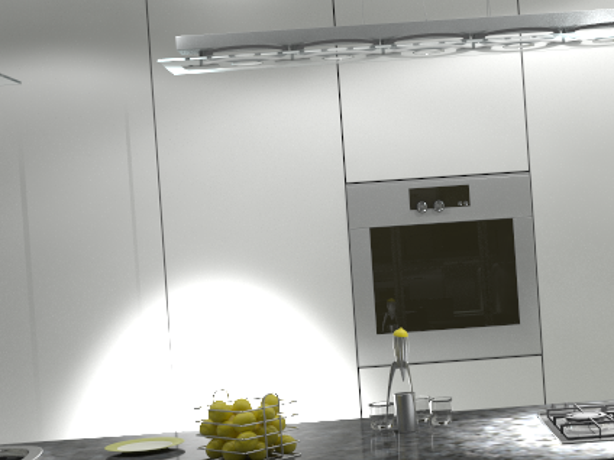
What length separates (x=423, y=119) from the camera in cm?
484

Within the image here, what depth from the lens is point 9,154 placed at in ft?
16.2

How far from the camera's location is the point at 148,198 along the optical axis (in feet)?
16.1

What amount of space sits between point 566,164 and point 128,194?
1.66 m

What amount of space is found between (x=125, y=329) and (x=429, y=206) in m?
1.23

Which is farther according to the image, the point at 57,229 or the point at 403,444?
the point at 57,229

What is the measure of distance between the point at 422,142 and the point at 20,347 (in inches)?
66.6

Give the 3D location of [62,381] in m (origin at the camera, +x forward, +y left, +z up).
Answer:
(4.92, 0.91, -0.57)

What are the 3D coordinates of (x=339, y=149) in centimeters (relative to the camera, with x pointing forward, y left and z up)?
(486, -12, 30)

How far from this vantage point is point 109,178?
491cm

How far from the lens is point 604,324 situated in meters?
4.81

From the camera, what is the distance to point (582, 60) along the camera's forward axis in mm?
4810

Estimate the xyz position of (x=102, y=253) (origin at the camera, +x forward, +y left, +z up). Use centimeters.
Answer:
(491, 76, -9)

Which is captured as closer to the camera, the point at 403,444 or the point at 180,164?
the point at 403,444

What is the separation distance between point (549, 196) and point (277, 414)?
1890 mm

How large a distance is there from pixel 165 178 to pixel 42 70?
61cm

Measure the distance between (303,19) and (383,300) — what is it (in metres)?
1.10

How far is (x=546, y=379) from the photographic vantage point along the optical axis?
15.8 feet

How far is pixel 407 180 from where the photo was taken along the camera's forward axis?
501cm

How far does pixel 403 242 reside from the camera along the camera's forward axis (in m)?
4.85
